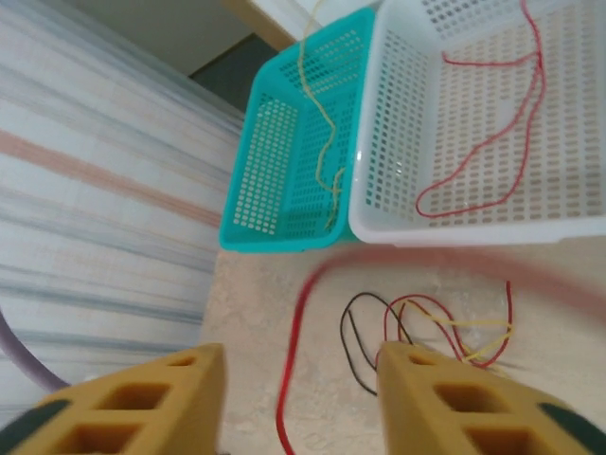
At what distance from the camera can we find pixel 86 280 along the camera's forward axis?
677mm

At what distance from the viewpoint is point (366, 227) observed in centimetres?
40.9

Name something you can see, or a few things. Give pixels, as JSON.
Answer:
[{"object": "yellow-tan wire", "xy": [331, 136]}, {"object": "red wire", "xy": [492, 142]}]

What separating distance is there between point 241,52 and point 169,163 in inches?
93.73

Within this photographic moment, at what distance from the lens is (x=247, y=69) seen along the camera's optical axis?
2.698 metres

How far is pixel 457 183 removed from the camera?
1.477 feet

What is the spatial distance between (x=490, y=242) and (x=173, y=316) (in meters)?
0.667

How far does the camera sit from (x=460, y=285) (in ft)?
1.371

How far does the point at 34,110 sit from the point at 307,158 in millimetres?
476

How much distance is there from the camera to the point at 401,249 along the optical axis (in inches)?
19.08

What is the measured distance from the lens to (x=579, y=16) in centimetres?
40.7

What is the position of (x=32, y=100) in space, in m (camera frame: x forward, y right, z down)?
(0.632, -0.459, -0.212)

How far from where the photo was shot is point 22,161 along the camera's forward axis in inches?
24.38

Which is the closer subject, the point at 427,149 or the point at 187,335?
the point at 427,149

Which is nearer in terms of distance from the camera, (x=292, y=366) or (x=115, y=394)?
(x=115, y=394)

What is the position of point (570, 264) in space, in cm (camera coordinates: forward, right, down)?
(35.2, 25.7, 3.8)

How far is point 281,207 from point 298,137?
0.139 meters

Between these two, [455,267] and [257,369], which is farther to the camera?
[257,369]
